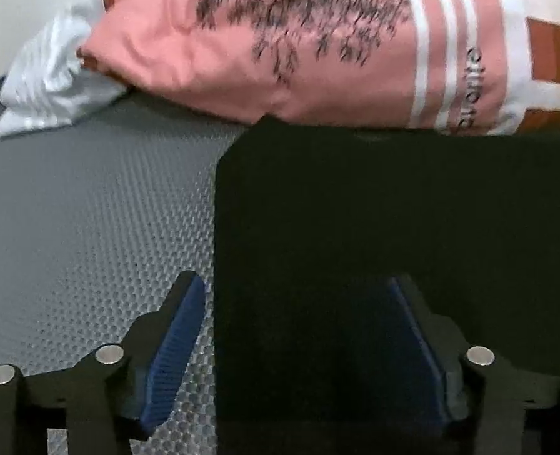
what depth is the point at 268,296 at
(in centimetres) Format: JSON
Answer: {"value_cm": 18.6}
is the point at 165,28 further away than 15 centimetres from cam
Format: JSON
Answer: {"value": true}
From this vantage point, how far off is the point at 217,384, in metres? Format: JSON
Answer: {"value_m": 0.164}
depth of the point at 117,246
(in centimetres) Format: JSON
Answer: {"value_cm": 23.2}
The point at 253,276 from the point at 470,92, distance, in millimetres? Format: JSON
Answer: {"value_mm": 205}
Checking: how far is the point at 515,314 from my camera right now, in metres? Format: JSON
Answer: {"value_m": 0.166}
